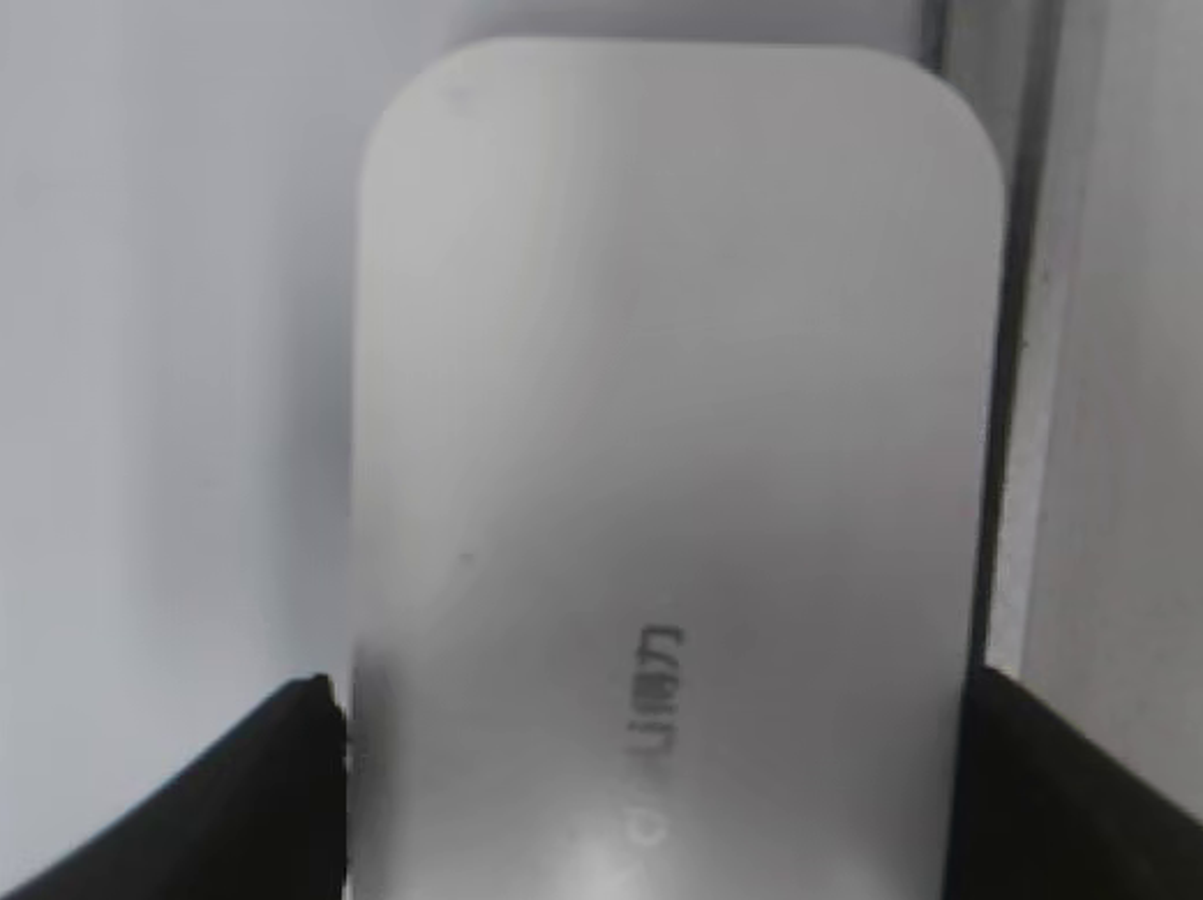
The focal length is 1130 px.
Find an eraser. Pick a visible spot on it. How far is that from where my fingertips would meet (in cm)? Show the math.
Where the fingertips would meet: at (636, 748), depth ≈ 12.1 cm
Eraser: at (666, 416), depth ≈ 10.7 cm
Forward = object depth − fingertip depth = 10.7 − 12.1 = -1.4 cm
Right of the fingertips ≈ 0.3 cm
Down from the fingertips ≈ -3.4 cm
Distance = √(forward² + right² + down²) = √((-1.4)² + 0.3² + (-3.4)²) = 3.7 cm
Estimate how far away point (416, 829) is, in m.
0.113
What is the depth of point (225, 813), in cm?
8.8
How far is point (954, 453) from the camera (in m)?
0.107
